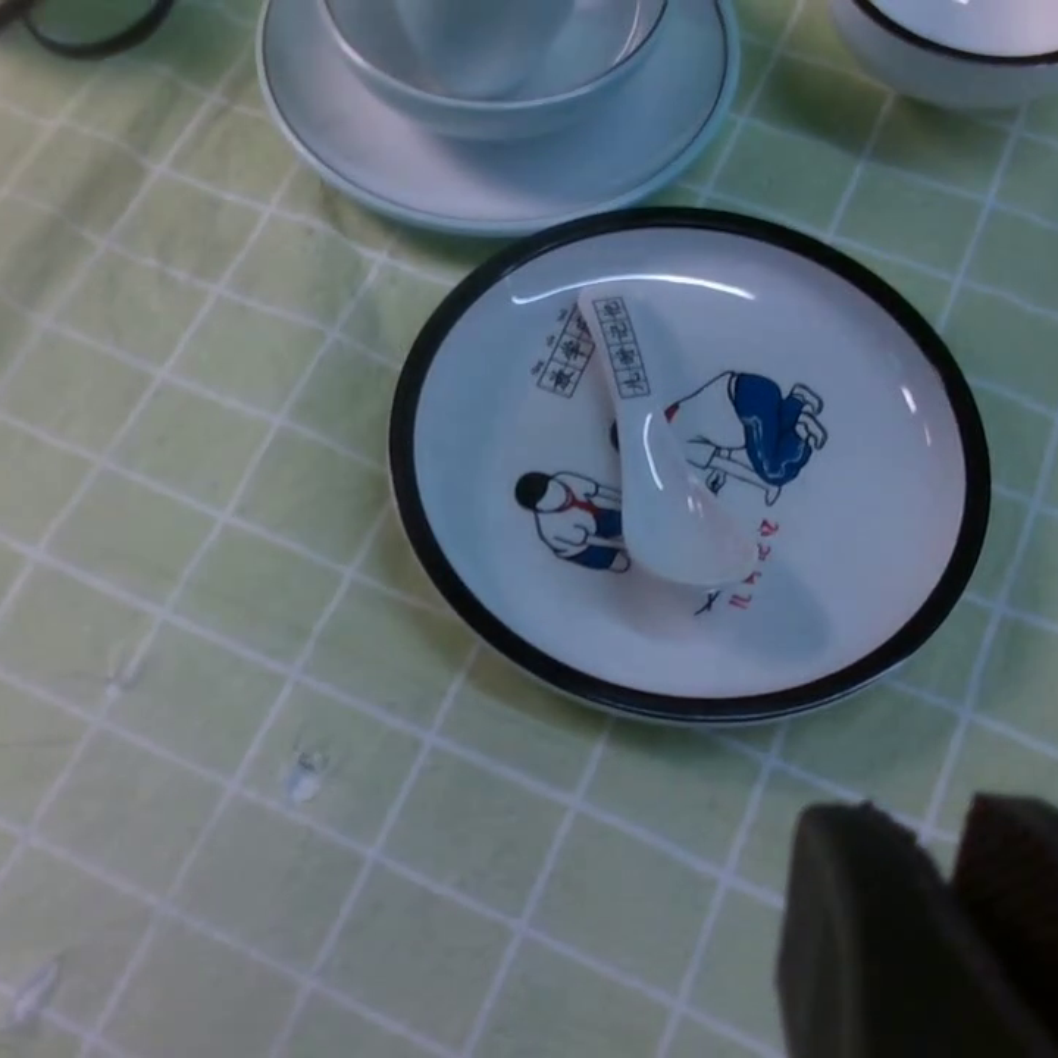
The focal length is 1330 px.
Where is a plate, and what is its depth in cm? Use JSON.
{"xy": [811, 384], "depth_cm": 45.4}
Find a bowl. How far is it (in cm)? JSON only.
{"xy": [974, 56], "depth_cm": 45.7}
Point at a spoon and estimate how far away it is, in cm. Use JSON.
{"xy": [686, 541], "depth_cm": 40.8}
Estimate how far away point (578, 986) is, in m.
0.375
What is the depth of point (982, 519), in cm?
41.2
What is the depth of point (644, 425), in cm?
43.8
